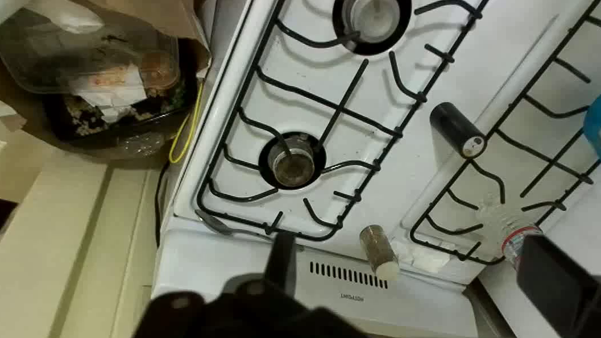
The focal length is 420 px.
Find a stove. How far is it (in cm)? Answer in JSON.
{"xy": [393, 192], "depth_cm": 65.9}
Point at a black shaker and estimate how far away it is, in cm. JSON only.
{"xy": [454, 126], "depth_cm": 55.2}
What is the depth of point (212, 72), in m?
0.55
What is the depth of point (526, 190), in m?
0.71
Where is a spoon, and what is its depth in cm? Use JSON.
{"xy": [214, 222], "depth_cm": 61.0}
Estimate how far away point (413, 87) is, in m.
0.58
